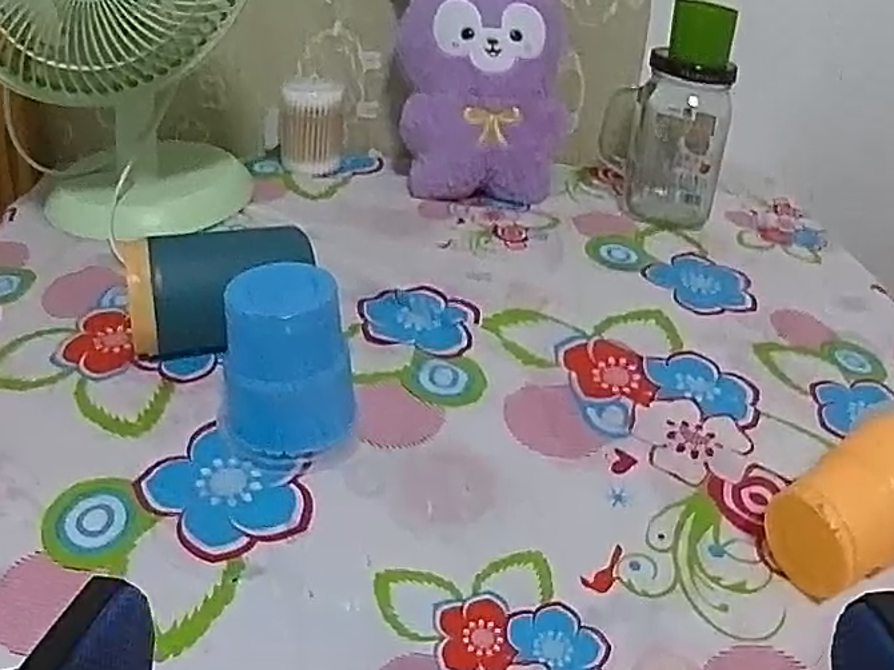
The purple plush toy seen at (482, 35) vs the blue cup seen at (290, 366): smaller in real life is the blue cup.
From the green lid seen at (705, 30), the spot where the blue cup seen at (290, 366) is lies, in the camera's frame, 26 cm to the left, 26 cm down and 23 cm back.
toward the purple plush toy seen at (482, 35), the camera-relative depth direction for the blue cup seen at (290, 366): farther
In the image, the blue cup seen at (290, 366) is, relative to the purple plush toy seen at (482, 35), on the left.
